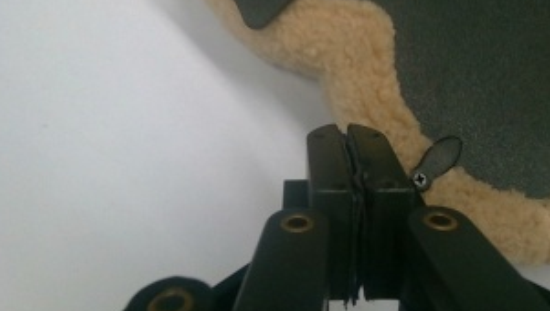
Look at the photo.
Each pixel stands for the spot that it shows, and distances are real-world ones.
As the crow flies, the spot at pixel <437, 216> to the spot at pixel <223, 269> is 0.09 m.
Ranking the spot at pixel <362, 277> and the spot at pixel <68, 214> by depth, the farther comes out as the spot at pixel <68, 214>.
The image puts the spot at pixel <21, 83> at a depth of 0.16 m.
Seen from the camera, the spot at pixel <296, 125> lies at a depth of 0.15 m.
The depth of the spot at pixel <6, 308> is 0.14 m.
